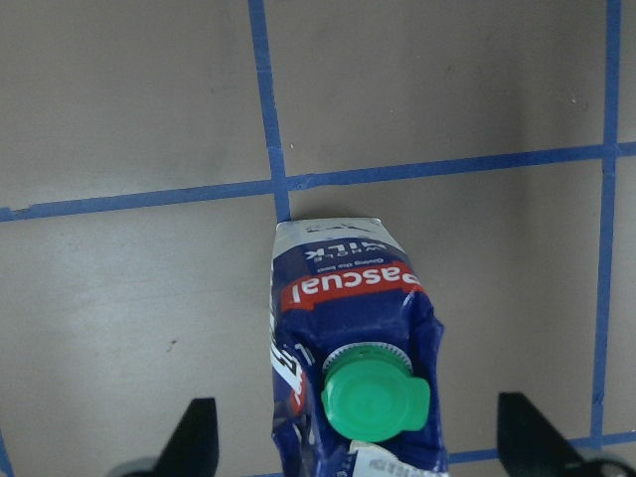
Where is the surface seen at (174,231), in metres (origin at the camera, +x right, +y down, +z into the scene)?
(-0.104, -0.005, 0.330)

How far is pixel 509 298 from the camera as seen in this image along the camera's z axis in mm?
351

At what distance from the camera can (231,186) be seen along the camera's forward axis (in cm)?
32.4

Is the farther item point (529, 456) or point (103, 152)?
point (103, 152)

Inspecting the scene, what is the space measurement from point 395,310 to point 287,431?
3.00 inches

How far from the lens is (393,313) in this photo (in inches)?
6.30

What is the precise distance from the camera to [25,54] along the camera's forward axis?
0.981 feet

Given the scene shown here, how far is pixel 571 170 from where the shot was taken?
0.329 meters

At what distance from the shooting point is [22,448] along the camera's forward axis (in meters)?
0.367

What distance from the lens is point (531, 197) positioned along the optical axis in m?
0.333

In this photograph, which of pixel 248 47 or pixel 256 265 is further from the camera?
pixel 256 265

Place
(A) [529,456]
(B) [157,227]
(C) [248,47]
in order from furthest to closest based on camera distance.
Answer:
(B) [157,227] > (C) [248,47] > (A) [529,456]

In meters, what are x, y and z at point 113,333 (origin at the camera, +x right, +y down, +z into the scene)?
(-0.155, 0.071, 0.346)

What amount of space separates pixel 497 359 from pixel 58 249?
339 mm

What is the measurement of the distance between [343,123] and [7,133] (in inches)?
8.94

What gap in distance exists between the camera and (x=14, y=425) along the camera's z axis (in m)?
0.362

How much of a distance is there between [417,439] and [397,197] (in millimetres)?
201

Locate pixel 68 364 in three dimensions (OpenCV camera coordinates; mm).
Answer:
(-192, 96, 351)

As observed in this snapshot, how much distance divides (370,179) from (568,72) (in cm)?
15.3

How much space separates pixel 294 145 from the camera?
12.55 inches

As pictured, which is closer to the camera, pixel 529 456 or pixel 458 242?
pixel 529 456

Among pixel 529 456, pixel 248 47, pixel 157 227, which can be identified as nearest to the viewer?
pixel 529 456

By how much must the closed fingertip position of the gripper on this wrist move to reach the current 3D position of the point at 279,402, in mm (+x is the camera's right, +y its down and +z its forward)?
(-31, 21, 62)

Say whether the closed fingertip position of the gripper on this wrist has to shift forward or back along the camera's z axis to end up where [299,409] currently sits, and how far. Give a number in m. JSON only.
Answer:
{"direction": "forward", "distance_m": 0.034}

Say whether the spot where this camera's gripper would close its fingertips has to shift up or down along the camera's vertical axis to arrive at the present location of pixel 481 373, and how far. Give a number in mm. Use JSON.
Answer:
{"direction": "down", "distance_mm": 49}

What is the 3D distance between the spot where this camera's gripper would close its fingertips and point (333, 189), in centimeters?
19.1

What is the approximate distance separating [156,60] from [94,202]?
4.19 inches
